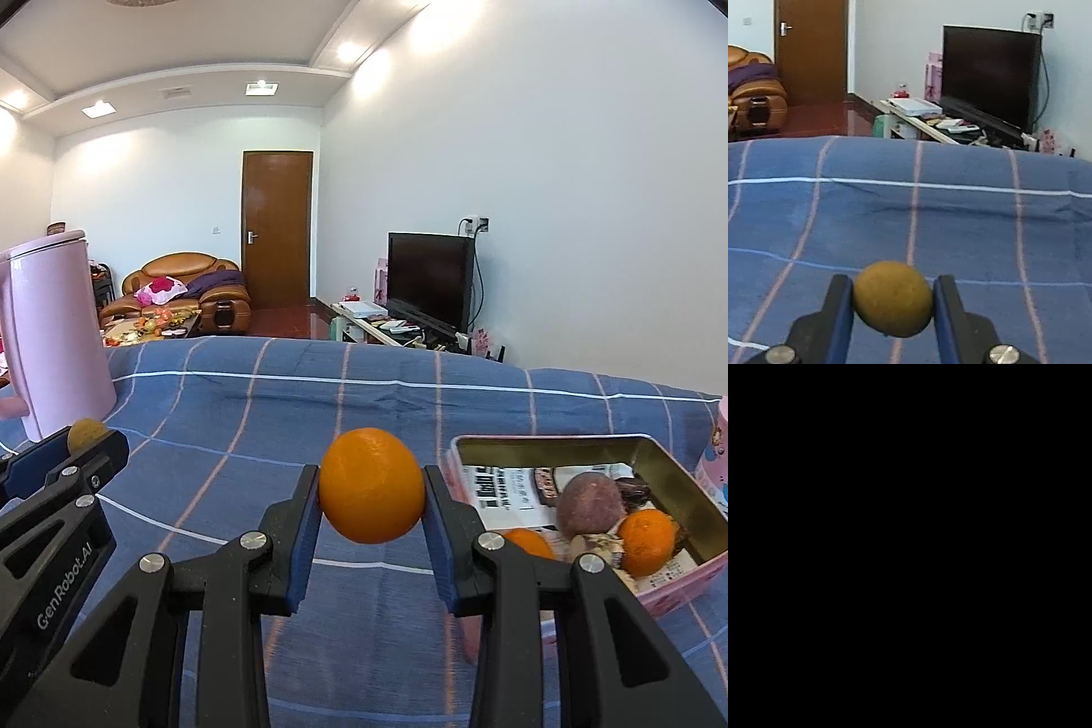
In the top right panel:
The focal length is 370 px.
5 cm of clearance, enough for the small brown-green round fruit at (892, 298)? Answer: Yes
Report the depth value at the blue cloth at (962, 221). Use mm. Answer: 303 mm
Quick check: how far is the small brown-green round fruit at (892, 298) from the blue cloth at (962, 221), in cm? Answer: 20.4 cm
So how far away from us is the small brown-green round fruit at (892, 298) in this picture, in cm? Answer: 10.7 cm
